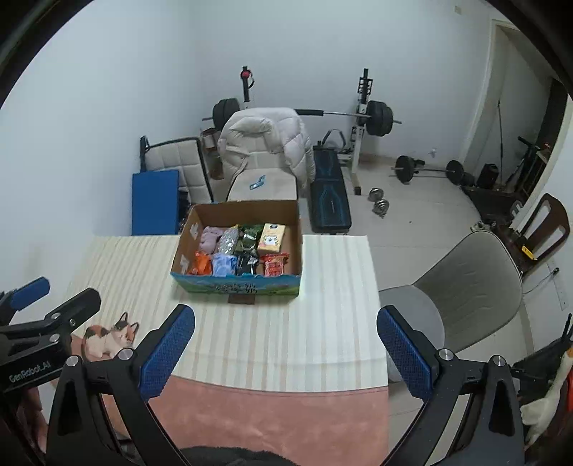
The surface at (391,264) and the surface at (377,153) are 1.4 metres apart.
The surface at (193,307) and the surface at (346,362) are 0.4 metres apart.
The surface at (352,395) and the surface at (260,165) are 1.4 metres apart.
